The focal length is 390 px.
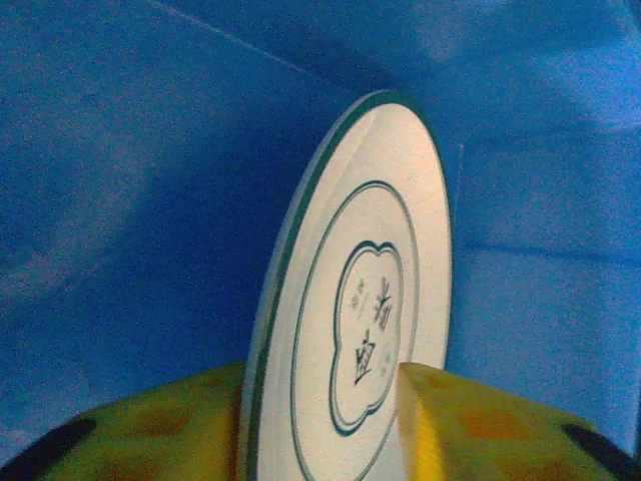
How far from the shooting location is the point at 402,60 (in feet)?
0.440

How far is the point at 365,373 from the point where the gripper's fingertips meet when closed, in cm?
5.1

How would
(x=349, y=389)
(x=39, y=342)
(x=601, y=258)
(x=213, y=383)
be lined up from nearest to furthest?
(x=213, y=383) → (x=39, y=342) → (x=349, y=389) → (x=601, y=258)

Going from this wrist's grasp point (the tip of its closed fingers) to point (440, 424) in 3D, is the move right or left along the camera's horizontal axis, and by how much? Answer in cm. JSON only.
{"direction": "right", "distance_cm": 1.8}

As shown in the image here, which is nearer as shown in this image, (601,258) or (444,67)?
(444,67)

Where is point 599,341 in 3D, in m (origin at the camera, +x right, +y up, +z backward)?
(0.126, -0.046, -0.174)

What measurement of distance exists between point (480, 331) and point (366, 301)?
0.110 m

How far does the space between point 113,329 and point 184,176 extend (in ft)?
0.160

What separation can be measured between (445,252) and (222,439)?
0.147m

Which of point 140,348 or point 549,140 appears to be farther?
point 549,140

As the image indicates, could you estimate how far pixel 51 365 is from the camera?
3.95 inches

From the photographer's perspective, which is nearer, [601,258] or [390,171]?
[390,171]

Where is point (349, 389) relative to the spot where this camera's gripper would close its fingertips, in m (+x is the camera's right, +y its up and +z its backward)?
(0.008, -0.016, -0.038)

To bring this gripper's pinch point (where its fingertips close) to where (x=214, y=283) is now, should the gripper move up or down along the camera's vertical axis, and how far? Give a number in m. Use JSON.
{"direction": "up", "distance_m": 0.020}

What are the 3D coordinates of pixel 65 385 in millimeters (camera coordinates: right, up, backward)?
(-68, -39, -103)

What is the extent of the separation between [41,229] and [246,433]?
0.237 feet

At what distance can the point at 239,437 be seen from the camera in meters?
0.075

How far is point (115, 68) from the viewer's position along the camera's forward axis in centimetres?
10.4

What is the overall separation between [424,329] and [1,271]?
0.523 ft

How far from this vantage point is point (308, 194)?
0.078 m

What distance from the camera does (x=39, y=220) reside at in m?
0.096

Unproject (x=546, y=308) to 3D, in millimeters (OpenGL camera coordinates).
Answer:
(111, -34, -190)

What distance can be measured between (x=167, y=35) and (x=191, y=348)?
95 millimetres

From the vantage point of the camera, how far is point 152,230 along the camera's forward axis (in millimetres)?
114

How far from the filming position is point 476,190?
21.8cm

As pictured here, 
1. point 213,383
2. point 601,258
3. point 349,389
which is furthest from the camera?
point 601,258

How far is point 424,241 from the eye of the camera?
168 millimetres
